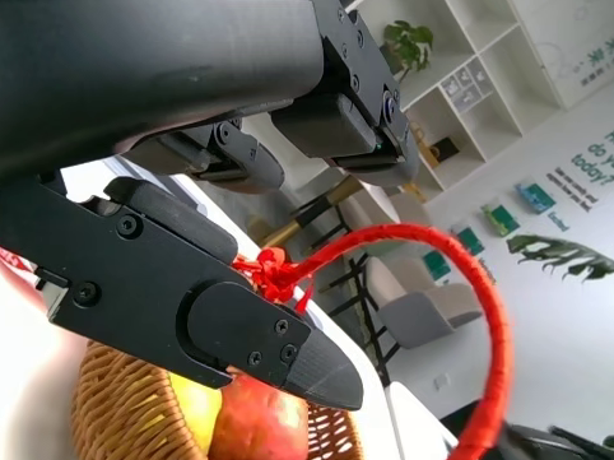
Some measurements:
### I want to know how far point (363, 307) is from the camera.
approximately 3265 millimetres

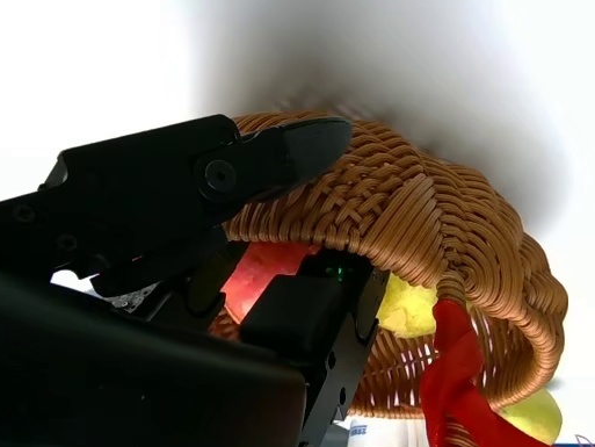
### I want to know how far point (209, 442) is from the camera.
approximately 73 millimetres

